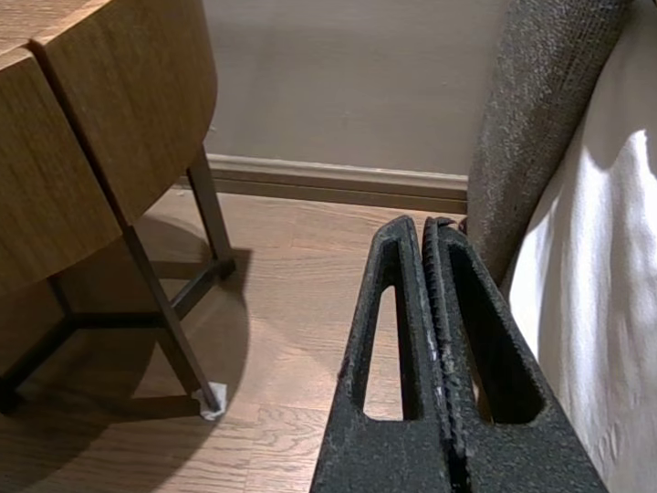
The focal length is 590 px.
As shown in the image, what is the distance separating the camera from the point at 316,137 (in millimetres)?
1096

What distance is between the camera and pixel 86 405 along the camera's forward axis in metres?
0.99

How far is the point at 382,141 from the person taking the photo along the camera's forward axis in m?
1.09

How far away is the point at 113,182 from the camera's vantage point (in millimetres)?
459

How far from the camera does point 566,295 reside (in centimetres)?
52.6

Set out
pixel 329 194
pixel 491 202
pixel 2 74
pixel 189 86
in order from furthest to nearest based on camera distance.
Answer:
pixel 329 194
pixel 491 202
pixel 189 86
pixel 2 74

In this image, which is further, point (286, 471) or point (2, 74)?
point (286, 471)

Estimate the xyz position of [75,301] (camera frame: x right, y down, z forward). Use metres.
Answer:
(-0.442, 0.097, 1.050)

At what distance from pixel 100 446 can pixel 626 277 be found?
833mm

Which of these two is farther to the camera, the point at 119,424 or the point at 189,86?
the point at 119,424

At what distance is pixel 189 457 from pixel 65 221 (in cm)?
61.1

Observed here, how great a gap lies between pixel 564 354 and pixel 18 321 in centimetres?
93.1

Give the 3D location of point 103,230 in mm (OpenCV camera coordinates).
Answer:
(-177, -12, 475)

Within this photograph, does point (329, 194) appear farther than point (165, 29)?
Yes

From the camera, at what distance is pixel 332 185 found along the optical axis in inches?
47.96

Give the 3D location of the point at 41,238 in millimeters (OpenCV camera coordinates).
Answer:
(-205, -5, 431)

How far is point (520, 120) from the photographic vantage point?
0.64 meters

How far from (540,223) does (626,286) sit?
0.856 ft

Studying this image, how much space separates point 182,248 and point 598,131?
85.3cm

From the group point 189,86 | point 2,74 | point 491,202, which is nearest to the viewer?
point 2,74

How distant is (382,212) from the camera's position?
1238 millimetres

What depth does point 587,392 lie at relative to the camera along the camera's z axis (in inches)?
18.25

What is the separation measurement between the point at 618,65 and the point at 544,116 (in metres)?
0.10
